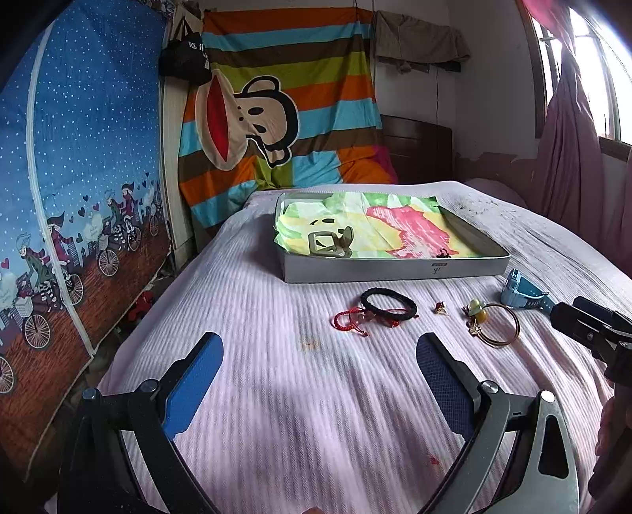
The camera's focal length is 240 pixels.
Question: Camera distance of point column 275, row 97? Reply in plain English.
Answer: Depth: 1.29m.

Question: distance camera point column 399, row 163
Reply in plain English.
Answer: The camera is 1.60m from point column 399, row 163.

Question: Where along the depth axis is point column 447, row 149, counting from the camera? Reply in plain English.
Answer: 1.57m from the camera.

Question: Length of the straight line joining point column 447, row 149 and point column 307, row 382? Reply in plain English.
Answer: Just about 2.03m.

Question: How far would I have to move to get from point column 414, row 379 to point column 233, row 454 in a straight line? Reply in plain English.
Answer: 0.13m

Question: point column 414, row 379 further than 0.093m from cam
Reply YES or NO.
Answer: YES

